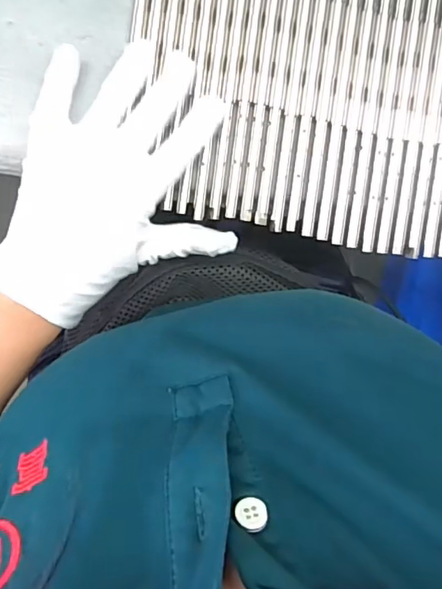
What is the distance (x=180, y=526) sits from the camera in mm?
181

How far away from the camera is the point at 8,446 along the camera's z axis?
22.6 cm

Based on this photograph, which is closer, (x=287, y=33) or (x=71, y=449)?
(x=71, y=449)

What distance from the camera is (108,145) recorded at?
0.287 meters

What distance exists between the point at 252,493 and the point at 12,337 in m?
0.168

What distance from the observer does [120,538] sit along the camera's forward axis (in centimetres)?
18.4

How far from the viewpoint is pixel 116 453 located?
0.202m

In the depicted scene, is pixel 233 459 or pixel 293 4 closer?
pixel 233 459

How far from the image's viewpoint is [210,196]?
1.038 feet

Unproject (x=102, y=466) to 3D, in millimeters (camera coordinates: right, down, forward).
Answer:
(-44, 62, 199)

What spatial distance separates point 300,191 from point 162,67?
0.370ft

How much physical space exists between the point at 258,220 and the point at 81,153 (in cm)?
11.5

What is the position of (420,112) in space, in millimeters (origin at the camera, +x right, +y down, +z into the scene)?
(125, -115, 319)

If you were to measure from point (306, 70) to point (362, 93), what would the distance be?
3.8cm

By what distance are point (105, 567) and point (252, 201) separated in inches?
8.31

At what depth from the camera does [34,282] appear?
0.284m

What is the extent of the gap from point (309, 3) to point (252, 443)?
0.843 feet

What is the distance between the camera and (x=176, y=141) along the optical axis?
11.66 inches

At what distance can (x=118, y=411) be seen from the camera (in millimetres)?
214

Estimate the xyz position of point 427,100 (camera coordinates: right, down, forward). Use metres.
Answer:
(0.129, -0.122, 0.318)
